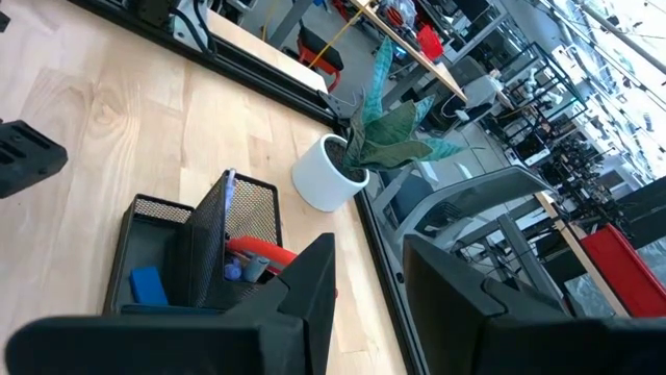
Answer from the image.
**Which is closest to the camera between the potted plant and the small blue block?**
the small blue block

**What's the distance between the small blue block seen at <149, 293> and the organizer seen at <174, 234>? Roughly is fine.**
~0.06 m

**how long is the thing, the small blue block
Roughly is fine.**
~0.03 m

